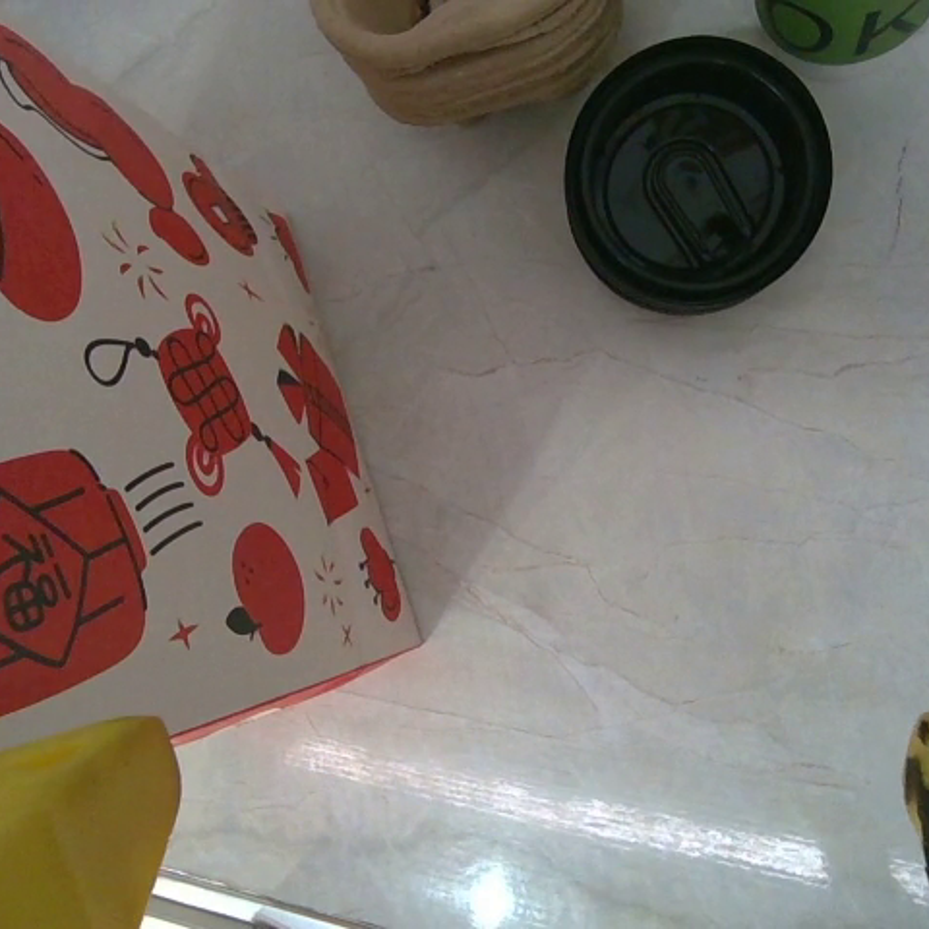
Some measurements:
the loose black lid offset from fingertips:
5.9 centimetres to the right; 4.7 centimetres up; 22.7 centimetres forward.
